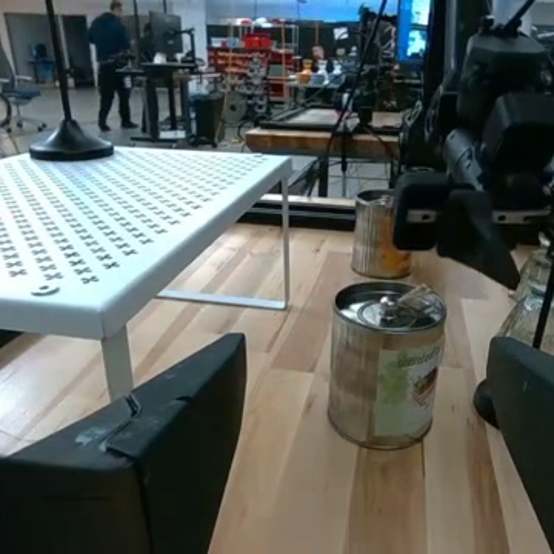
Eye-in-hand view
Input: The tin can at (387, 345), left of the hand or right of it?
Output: right
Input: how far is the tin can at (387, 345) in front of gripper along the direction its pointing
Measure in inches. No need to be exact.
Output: 7 inches
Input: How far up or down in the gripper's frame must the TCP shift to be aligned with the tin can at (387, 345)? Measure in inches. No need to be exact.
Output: down: 3 inches
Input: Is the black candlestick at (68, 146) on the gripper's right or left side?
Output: left
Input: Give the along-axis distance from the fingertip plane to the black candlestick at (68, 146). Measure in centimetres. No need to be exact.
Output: 35 centimetres
